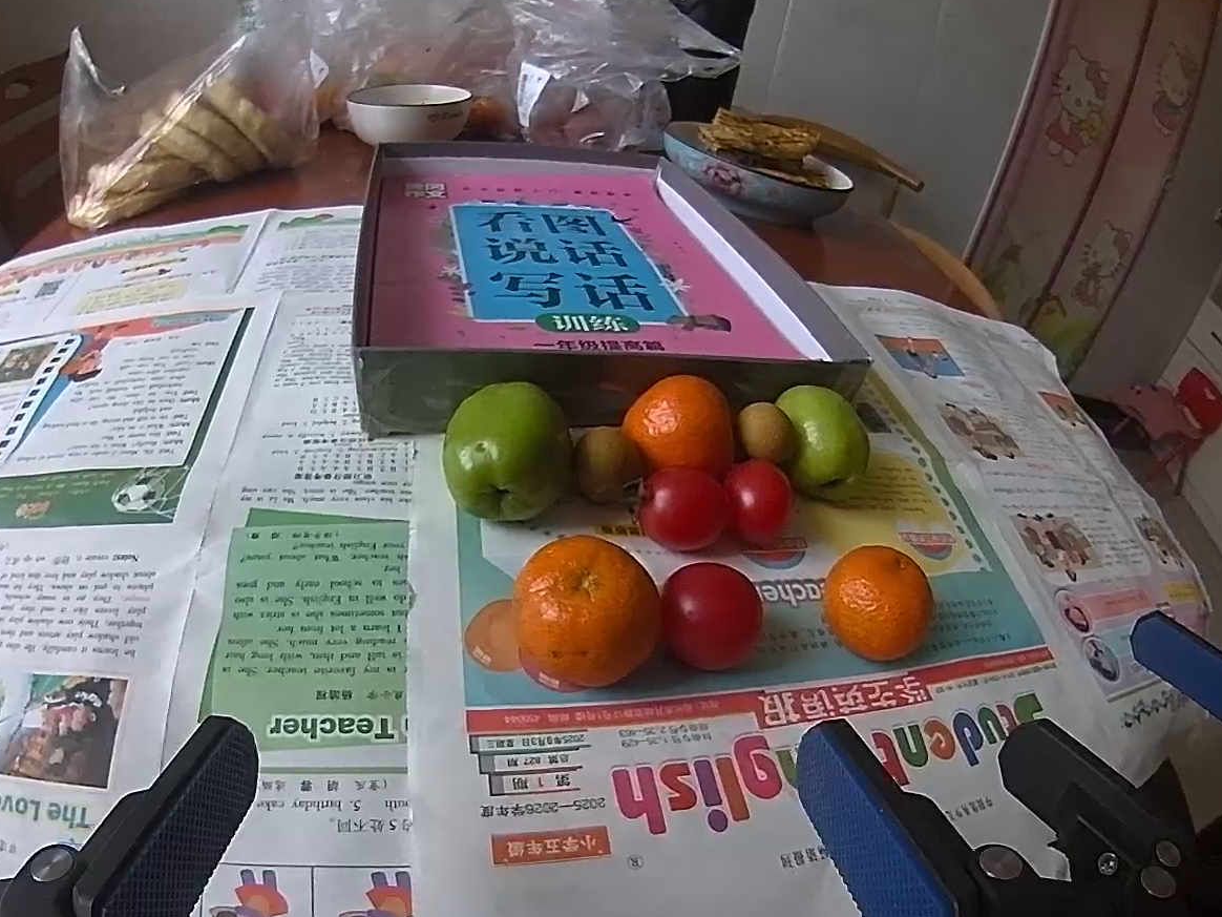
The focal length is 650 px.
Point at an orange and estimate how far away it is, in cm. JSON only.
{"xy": [585, 607], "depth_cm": 16.7}
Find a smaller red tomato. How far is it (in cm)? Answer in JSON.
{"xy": [759, 494], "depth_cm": 21.7}
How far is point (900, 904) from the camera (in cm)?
6.6
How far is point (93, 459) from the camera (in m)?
0.23
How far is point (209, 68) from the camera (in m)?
0.35
